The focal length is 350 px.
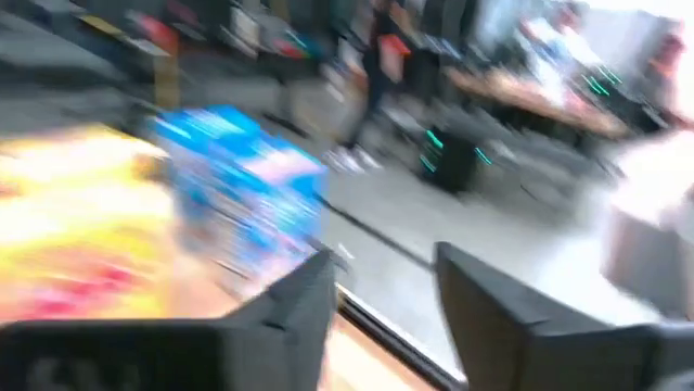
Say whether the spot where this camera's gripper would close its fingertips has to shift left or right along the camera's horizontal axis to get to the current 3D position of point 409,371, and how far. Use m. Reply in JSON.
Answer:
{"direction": "right", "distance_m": 0.060}

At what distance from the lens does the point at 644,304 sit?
2.05 meters

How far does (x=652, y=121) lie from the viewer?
2.64 metres

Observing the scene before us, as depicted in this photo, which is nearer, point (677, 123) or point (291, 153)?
point (291, 153)

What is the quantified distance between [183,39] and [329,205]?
4.409 ft

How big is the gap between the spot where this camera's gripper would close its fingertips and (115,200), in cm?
17.4

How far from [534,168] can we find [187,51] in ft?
10.51

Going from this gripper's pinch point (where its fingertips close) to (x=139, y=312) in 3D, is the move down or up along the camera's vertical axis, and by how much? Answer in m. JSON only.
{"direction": "down", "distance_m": 0.056}

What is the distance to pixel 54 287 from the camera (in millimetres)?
179

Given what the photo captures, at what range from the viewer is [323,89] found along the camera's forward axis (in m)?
4.36

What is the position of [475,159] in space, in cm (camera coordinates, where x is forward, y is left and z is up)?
(273.1, -95.2, 28.5)

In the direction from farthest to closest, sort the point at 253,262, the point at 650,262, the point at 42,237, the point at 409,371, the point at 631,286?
the point at 650,262 → the point at 631,286 → the point at 409,371 → the point at 253,262 → the point at 42,237

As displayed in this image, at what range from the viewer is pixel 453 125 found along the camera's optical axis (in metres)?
2.96

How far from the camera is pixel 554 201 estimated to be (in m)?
3.07

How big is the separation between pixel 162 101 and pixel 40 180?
3301 millimetres

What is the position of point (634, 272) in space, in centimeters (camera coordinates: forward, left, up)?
(233.6, -189.8, -51.6)

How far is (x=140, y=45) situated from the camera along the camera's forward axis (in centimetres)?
210.5

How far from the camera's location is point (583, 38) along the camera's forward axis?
287.9cm

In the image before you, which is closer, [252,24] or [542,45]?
[252,24]

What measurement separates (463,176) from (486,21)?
1491 mm

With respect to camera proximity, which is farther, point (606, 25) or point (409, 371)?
point (606, 25)

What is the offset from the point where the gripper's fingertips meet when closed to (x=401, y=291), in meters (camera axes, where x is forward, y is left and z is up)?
(1.666, -0.233, -0.468)

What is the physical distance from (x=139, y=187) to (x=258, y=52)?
2.74 m

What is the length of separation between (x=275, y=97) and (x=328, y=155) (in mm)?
1551

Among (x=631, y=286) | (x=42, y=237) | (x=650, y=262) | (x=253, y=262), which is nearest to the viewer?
(x=42, y=237)

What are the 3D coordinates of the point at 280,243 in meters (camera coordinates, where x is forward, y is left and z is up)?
(0.293, 0.061, -0.040)

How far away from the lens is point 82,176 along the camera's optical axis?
0.21 meters
